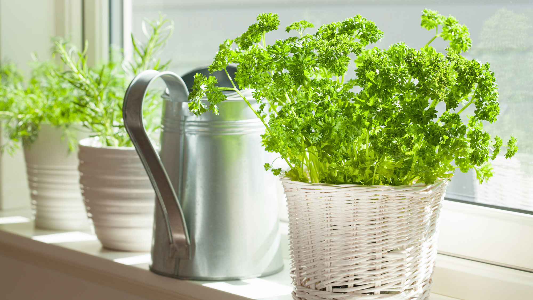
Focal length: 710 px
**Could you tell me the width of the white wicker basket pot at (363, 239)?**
approx. 12.5 centimetres

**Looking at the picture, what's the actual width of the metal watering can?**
approx. 12.0 centimetres

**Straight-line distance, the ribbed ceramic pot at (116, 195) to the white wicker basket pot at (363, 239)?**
approx. 32.4 centimetres

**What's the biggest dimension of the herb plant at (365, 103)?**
approx. 26.5 centimetres

